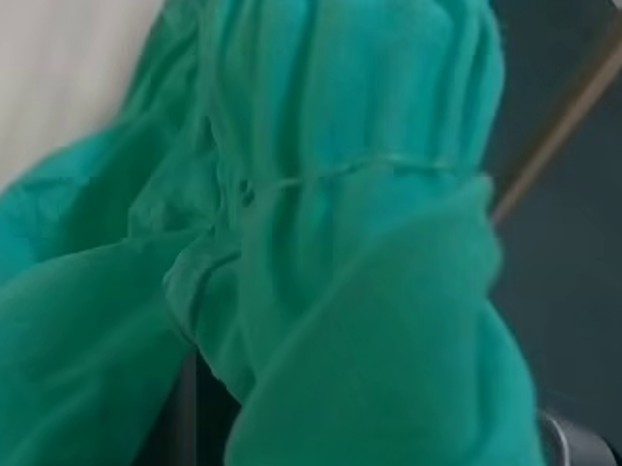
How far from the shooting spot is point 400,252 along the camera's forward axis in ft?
0.244

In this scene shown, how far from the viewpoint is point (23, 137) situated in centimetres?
30.1

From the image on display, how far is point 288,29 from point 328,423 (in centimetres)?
3.8

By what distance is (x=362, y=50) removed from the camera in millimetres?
72

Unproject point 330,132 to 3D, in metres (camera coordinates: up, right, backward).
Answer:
(0.009, 0.002, -0.071)

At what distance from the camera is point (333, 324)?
0.073m

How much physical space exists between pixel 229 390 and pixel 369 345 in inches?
0.64

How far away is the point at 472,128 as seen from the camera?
2.92 inches

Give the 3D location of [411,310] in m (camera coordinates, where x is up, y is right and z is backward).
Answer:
(-0.008, 0.009, -0.073)

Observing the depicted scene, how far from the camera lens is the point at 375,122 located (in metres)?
0.071

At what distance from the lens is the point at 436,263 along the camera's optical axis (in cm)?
7.5

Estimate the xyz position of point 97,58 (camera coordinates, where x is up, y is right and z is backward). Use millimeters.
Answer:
(84, -102, -354)

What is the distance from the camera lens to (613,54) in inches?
34.90

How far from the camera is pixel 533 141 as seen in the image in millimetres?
950
